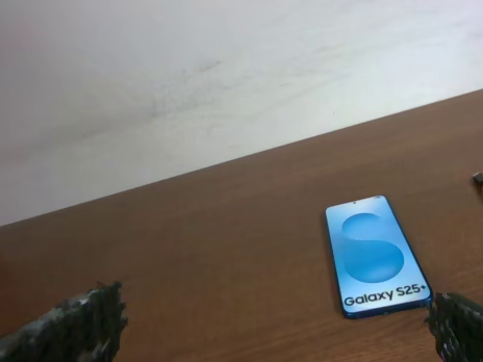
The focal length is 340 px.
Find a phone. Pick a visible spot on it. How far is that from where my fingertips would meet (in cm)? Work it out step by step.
Where the fingertips would meet: pixel (280, 307), depth ≈ 9.5 cm
Phone: pixel (383, 285), depth ≈ 29.1 cm
Ahead = object depth - fingertip depth = 29.1 - 9.5 = 19.6 cm
Right of the fingertips ≈ 8.7 cm
Down from the fingertips ≈ 5.0 cm
Distance = sqrt(ahead^2 + right^2 + down^2) = sqrt(19.6^2 + 8.7^2 + 5.0^2) = 22.0 cm
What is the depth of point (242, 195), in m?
0.510
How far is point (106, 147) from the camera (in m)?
0.600
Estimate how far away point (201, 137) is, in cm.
60.8
